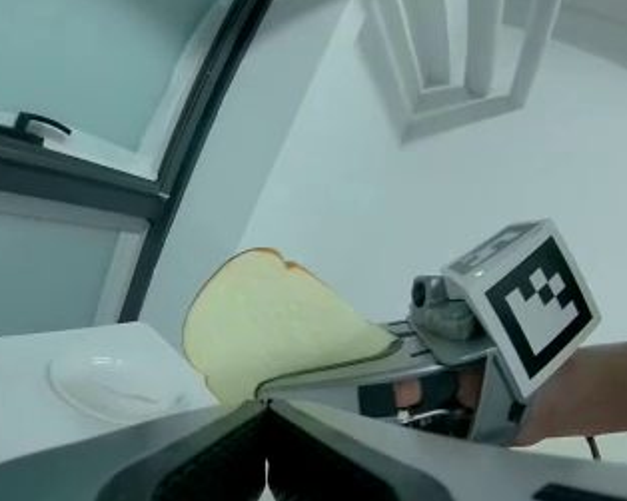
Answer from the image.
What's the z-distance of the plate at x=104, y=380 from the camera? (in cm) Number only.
29.4
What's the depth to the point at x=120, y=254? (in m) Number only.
0.773
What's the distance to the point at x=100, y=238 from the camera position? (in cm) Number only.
70.4
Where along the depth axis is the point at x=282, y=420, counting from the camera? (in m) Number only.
0.094
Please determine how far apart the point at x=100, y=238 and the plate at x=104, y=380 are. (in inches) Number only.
22.2
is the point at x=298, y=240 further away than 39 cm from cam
Yes.
